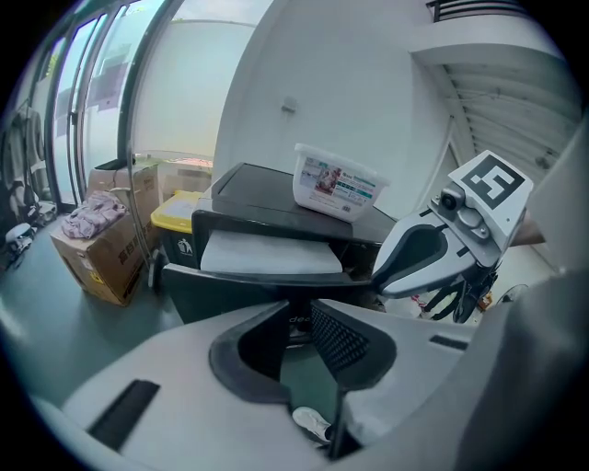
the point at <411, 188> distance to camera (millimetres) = 1341
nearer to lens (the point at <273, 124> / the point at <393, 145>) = point at <273, 124>
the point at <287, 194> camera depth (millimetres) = 281
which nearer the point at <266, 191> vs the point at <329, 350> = point at <329, 350>
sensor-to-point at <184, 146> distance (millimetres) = 849
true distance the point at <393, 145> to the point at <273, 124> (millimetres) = 1063
